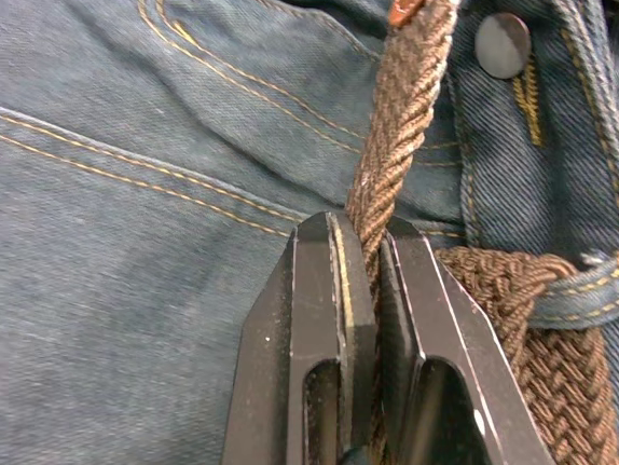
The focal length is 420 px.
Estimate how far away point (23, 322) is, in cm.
9.8
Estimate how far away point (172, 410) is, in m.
0.097
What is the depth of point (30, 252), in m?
0.106
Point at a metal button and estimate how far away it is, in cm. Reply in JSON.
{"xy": [503, 38], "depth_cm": 10.6}
